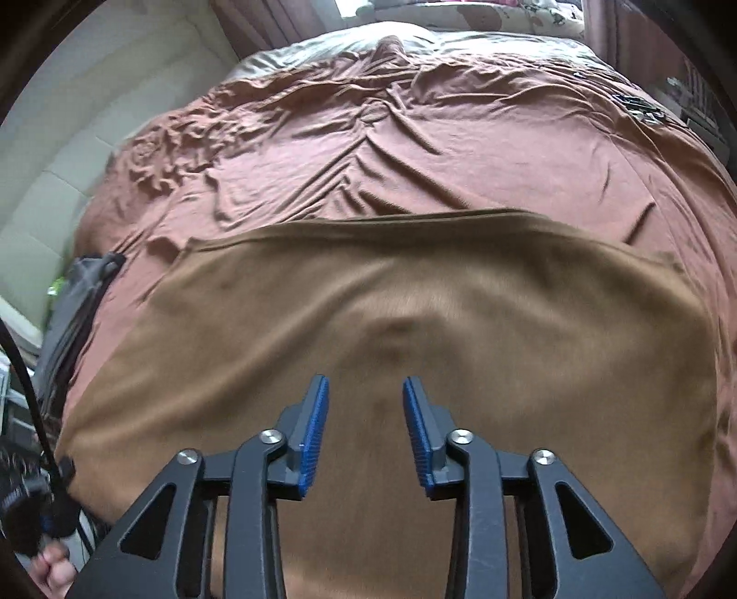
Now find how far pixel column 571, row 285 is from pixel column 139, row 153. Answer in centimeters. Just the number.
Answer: 96.1
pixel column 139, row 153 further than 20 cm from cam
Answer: yes
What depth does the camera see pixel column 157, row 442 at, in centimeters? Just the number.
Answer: 18.8
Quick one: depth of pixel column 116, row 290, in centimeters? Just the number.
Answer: 37.2
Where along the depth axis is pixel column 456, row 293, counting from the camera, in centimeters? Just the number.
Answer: 20.4
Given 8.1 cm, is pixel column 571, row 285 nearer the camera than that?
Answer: no
